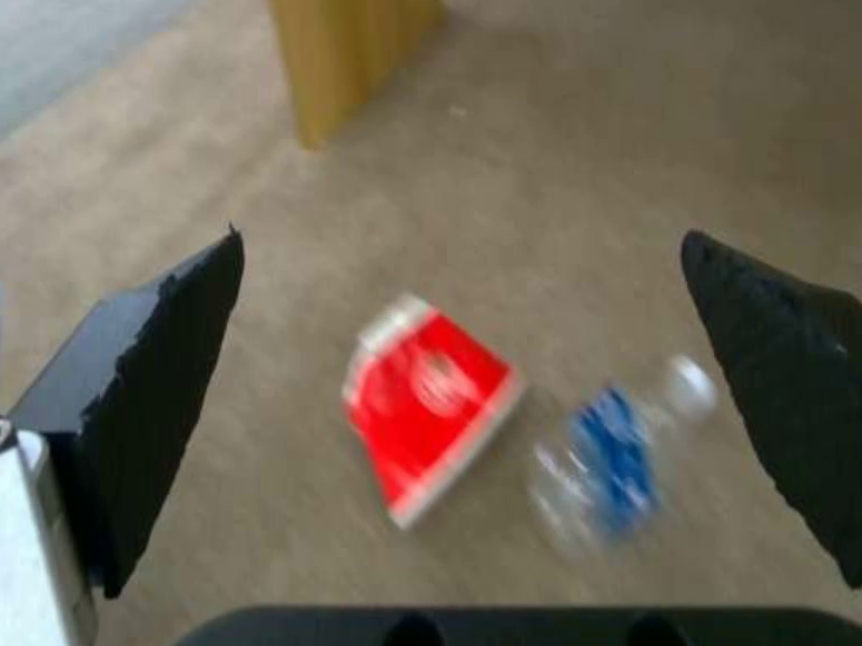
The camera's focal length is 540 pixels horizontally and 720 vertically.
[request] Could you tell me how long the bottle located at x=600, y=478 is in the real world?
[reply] 17.9 cm
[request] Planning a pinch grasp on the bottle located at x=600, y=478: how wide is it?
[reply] 8.9 cm
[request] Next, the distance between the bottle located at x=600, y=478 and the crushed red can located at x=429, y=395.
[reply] 13.9 cm
